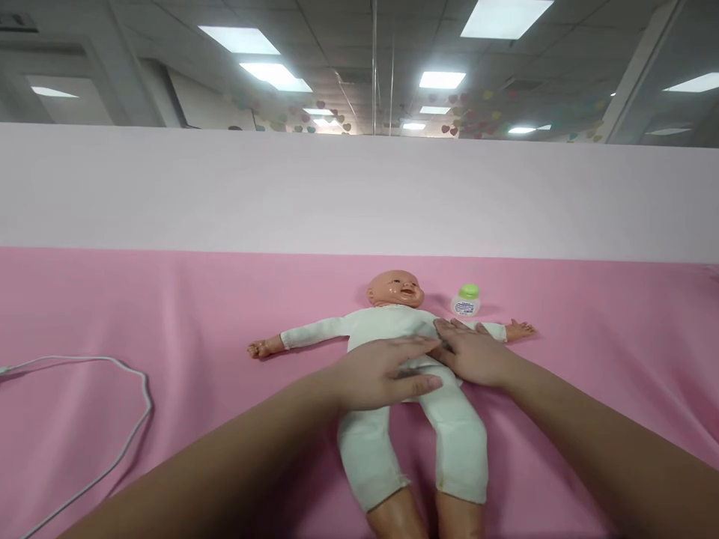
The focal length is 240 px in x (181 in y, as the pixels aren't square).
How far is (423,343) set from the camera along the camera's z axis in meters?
0.304

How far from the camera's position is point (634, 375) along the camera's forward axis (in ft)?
1.088

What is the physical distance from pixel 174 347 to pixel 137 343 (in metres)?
0.078

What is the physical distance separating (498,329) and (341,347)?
288 millimetres

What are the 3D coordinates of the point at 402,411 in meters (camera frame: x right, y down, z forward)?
(0.058, 0.255, 0.319)

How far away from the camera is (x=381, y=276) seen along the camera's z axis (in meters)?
0.513

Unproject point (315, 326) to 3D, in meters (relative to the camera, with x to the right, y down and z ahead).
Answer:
(-0.078, 0.138, 0.446)

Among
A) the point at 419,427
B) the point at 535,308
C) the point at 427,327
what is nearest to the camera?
the point at 419,427

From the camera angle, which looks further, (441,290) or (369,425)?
(441,290)

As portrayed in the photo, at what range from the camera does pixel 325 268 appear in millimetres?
766

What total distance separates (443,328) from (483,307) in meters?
0.199

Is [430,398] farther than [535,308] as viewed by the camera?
No

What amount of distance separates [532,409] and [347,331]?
0.958 ft

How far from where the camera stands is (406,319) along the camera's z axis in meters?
0.414

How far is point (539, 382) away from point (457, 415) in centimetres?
10.8

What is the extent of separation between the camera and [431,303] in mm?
552

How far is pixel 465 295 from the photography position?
0.465 meters

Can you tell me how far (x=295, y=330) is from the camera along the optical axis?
1.445ft

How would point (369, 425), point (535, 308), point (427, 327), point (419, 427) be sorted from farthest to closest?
point (535, 308), point (427, 327), point (419, 427), point (369, 425)

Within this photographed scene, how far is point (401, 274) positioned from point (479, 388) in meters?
0.290

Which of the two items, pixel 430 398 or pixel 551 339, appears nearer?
pixel 430 398

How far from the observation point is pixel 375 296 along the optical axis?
476mm

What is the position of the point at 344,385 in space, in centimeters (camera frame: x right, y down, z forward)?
(-1.5, 16.3, 25.8)
